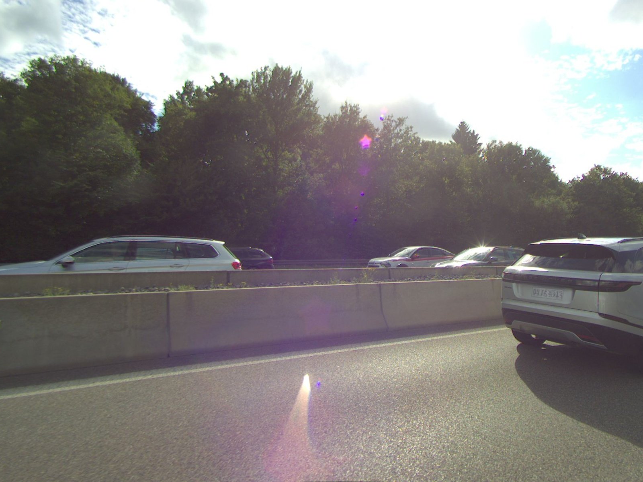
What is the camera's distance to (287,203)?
3656 cm

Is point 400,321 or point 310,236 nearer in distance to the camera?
point 400,321

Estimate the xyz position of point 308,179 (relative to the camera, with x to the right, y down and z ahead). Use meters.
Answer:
(-1.45, -7.04, 47.20)

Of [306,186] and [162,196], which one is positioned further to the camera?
[306,186]

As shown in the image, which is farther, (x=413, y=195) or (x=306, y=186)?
(x=413, y=195)

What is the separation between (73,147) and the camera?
3215 cm

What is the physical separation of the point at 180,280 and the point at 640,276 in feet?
21.0

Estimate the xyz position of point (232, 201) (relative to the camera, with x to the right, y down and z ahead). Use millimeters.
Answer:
(-7750, -3310, 35183)

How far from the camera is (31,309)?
190 inches

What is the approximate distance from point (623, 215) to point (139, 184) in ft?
230

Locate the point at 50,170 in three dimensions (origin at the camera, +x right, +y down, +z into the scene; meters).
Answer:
(-18.25, -4.58, 28.07)

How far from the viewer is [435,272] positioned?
8938 mm

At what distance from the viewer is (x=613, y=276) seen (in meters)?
4.23

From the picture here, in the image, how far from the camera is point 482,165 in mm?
52738

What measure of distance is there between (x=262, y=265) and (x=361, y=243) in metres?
35.1

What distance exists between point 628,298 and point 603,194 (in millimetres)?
69595

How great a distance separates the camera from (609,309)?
392 centimetres

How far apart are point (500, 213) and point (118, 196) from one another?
4405 cm

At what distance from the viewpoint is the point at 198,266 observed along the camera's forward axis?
7.79m

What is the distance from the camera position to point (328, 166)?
43649 mm

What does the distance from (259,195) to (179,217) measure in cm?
1100

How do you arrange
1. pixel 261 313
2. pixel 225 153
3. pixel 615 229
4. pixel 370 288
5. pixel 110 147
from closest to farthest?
pixel 261 313
pixel 370 288
pixel 110 147
pixel 225 153
pixel 615 229

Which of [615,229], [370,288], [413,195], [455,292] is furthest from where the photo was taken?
[615,229]
